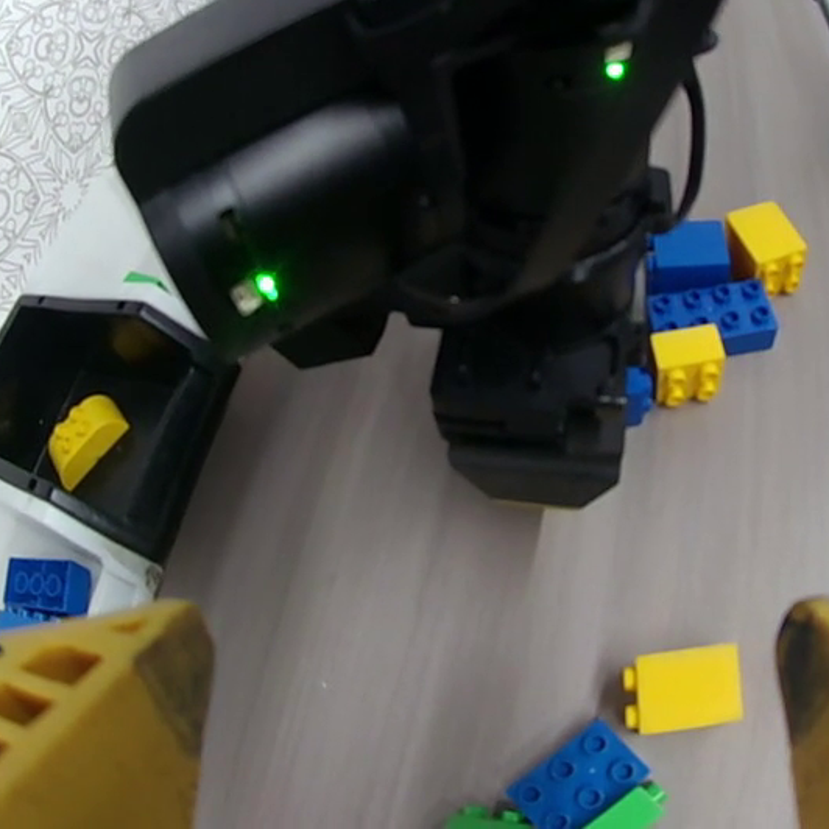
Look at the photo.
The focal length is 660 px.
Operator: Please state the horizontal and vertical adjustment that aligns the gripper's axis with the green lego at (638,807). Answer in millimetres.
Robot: 54 mm right, 148 mm down.
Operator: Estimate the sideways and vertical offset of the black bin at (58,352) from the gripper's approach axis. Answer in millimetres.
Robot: 297 mm left, 103 mm down.
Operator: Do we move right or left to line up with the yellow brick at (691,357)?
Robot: Right.
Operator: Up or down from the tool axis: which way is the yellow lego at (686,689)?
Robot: Down.
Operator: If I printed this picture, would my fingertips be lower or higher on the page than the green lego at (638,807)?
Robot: Higher.
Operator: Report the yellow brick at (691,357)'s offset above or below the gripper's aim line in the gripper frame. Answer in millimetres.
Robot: 54 mm down.
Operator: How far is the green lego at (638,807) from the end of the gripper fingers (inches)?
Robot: Approx. 6.3 in.
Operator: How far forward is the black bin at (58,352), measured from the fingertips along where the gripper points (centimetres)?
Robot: Approx. 27.8 cm.
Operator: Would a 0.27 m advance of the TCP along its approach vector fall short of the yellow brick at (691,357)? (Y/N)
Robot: N.
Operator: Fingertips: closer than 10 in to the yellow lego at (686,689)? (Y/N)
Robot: Y.
